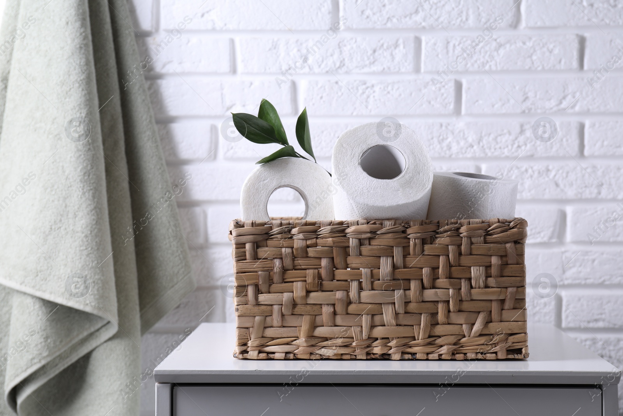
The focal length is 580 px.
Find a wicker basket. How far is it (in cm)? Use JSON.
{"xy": [379, 288], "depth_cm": 61.3}
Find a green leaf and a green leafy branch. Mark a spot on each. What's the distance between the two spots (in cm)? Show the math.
Green leaf: pixel (304, 133), depth ≈ 70.3 cm
Green leafy branch: pixel (273, 131), depth ≈ 68.7 cm
Gap across the image ≈ 3.6 cm
Depth gap = 70.3 − 68.7 = 1.6 cm
Straight-line distance = √(gap across the image² + depth gap²) = √(3.6² + 1.6²) = 3.9 cm
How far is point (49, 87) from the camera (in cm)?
72.3
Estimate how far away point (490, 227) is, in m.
0.613
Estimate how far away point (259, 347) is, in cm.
62.6
